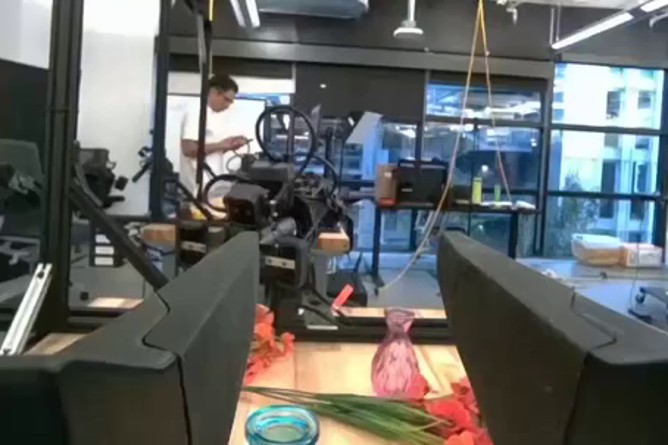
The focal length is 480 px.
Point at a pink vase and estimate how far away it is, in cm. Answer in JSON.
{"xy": [395, 369], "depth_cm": 56.2}
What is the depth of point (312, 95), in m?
4.26
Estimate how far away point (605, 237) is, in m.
4.41
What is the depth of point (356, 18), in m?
4.31
